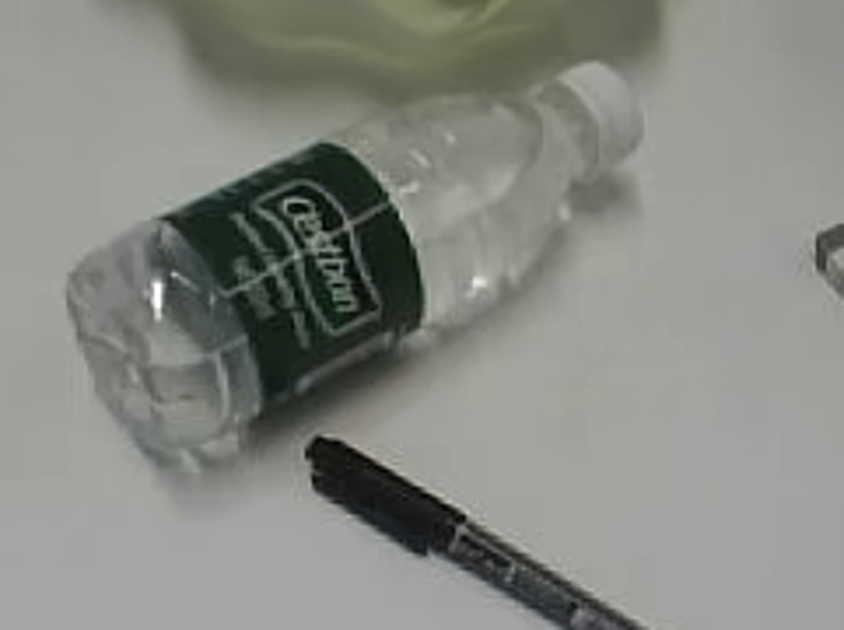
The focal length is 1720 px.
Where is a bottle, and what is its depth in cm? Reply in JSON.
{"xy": [397, 225], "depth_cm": 46.0}
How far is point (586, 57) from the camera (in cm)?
58.5
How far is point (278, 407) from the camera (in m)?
0.480
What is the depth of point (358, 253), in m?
0.453
